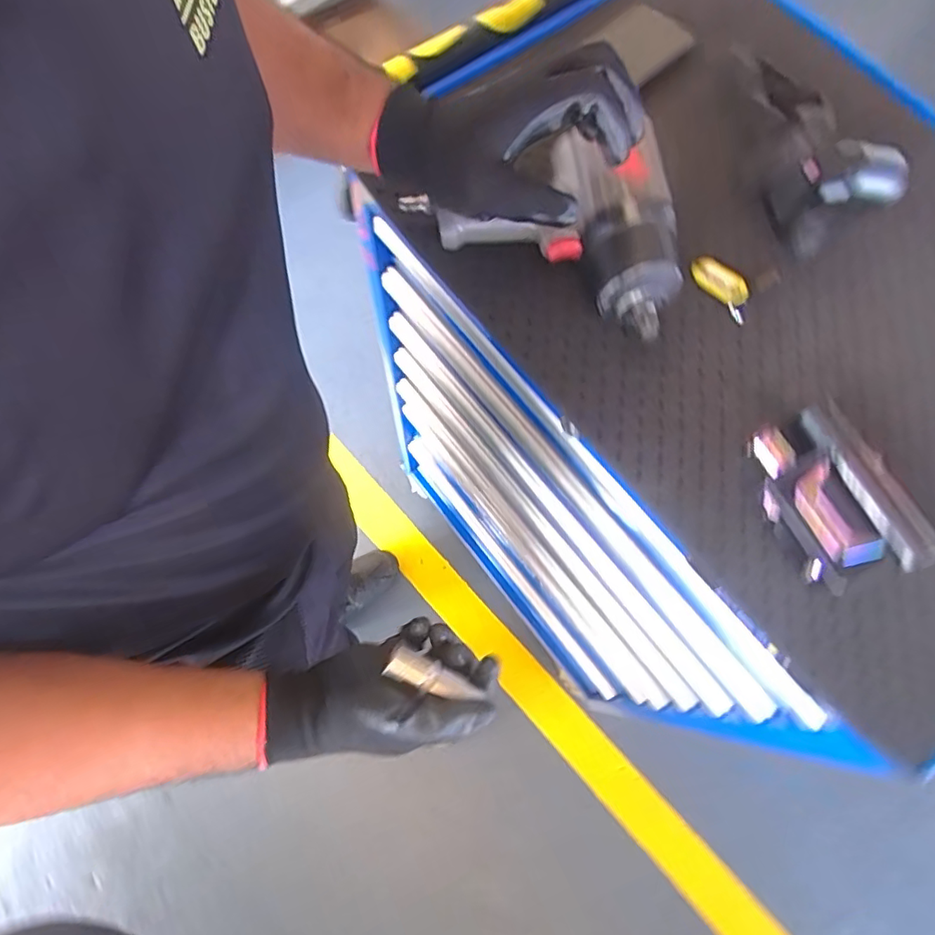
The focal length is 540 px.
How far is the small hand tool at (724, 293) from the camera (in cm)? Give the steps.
Edge pixels: (690, 265), (744, 318)
Physical size across the line of sight ≈ 6.3 cm
Apparent size = √((744 − 690)² + (318 − 265)²) = 76 px
Distance from the camera = focal length × physical size ÷ apparent size = 540 × 6.3 ÷ 76 = 44.8 cm
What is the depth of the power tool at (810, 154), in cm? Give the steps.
Edge pixels: (732, 50), (844, 224)
Physical size across the line of sight ≈ 17.3 cm
Apparent size = √((844 − 732)² + (224 − 50)²) = 207 px
Distance from the camera = focal length × physical size ÷ apparent size = 540 × 17.3 ÷ 207 = 45.1 cm
